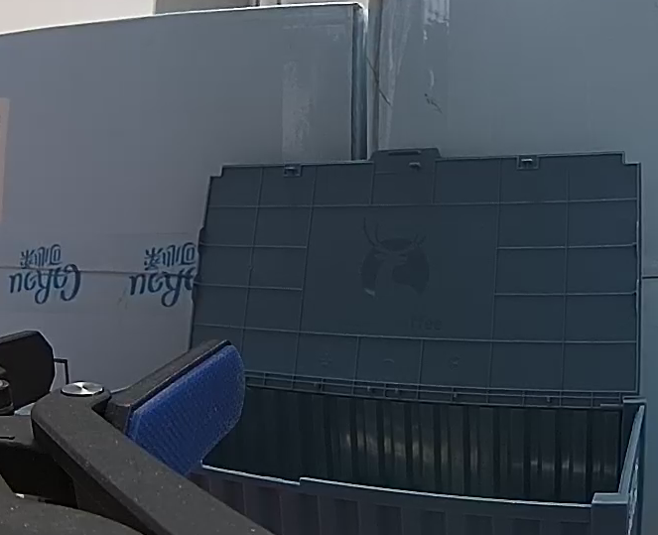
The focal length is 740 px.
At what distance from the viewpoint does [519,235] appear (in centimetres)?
29.3

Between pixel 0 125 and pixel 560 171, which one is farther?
pixel 0 125

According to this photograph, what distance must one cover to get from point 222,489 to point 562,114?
0.209 metres

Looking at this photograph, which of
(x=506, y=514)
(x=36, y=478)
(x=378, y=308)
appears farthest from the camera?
(x=378, y=308)

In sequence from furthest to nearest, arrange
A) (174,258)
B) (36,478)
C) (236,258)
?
(174,258), (236,258), (36,478)

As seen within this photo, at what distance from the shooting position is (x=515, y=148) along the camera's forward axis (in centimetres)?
31.2

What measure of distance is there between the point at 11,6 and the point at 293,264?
8.375 feet

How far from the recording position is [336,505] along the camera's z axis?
0.651 feet

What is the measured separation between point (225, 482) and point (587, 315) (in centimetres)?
15.1

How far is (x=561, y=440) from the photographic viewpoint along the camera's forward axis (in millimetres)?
271

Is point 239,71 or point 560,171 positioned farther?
point 239,71

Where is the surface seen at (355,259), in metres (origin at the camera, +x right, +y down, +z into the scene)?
(0.012, -0.003, 0.322)

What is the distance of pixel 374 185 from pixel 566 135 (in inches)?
3.43

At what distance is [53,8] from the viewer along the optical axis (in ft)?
8.628

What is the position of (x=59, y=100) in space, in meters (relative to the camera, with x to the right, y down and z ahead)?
(-0.159, -0.090, 0.401)

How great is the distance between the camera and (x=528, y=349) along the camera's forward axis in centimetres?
28.2

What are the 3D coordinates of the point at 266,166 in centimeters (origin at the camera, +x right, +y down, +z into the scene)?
(-3.0, -4.8, 35.2)

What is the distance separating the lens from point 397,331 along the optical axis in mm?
307

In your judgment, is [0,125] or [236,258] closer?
[236,258]

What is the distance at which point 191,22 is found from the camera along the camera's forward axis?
37.7 cm

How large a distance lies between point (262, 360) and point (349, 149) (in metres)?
0.110

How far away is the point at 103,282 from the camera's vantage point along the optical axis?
40.1 cm

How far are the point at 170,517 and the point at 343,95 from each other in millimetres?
309
